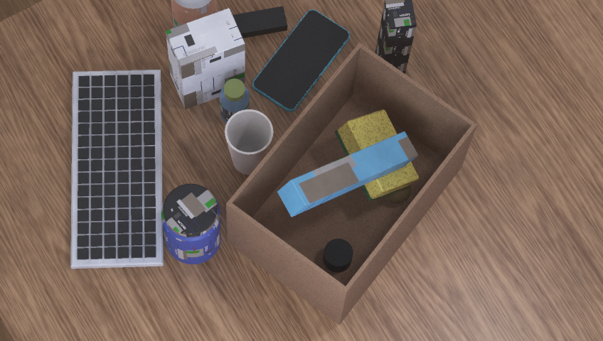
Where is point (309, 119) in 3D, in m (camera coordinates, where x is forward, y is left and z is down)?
(2.204, -0.011, -0.071)

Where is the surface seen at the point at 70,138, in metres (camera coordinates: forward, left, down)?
(2.318, 0.338, -0.047)

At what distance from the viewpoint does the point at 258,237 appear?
214.1 centimetres

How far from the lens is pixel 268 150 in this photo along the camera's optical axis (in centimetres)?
224.6

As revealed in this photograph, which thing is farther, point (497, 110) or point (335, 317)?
point (497, 110)

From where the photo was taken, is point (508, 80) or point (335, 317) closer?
point (335, 317)

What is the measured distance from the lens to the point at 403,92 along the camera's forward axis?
7.299ft

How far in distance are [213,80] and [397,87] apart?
0.882ft

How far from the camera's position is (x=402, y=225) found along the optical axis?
7.050ft

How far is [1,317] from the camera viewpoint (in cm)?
222.2

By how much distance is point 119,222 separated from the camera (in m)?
2.258

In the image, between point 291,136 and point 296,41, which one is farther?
point 296,41

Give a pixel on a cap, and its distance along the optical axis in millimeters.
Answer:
(338, 255), 2234 millimeters

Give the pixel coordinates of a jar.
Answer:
[191, 224]

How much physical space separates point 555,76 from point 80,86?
0.708 metres

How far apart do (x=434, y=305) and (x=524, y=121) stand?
0.317 meters

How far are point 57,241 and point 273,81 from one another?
39.5 centimetres

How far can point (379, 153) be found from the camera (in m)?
2.161

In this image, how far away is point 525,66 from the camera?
238.2 cm
